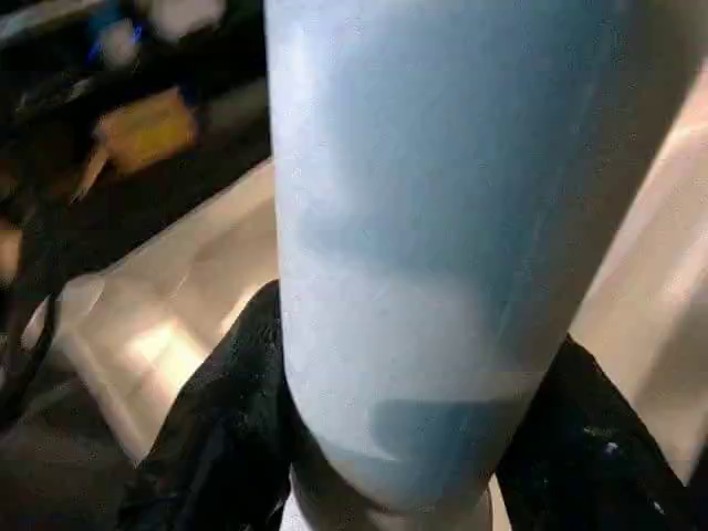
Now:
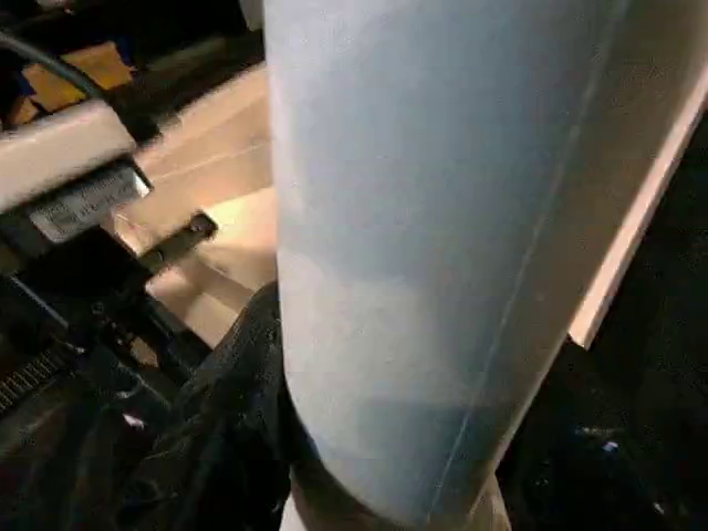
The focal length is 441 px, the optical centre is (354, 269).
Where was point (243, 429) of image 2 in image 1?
on the gripper
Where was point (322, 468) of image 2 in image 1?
on the gripper
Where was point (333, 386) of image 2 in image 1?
moved
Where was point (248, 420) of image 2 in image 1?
on the gripper
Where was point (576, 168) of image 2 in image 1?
on the gripper
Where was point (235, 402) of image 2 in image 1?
on the gripper
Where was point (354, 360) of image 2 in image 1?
moved
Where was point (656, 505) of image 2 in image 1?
on the gripper
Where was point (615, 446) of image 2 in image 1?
on the gripper
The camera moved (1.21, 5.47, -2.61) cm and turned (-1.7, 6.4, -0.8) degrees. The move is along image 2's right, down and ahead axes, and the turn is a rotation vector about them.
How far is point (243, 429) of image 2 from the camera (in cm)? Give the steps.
Same point in image 1: it moves with the camera, so can't triangulate
Estimated depth ≈ 6.2 cm
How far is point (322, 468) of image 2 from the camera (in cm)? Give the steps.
Same point in image 1: it moves with the camera, so can't triangulate
Estimated depth ≈ 7.3 cm
